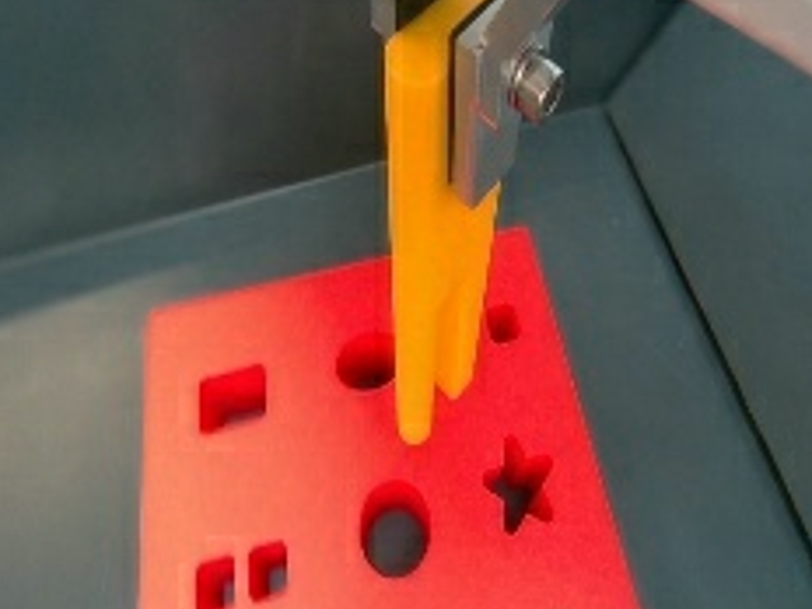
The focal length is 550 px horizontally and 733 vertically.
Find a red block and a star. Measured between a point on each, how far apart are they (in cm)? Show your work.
Red block: at (278, 463), depth: about 28.1 cm
Star: at (519, 481), depth: about 30.6 cm
Offset across the image: about 13.0 cm
Depth offset = 30.6 - 28.1 = 2.5 cm
Distance = sqrt(offset across the image^2 + depth offset^2) = sqrt(13.0^2 + 2.5^2) = 13.2 cm
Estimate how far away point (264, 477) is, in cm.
27.8
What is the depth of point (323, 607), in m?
0.254
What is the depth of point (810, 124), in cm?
34.4
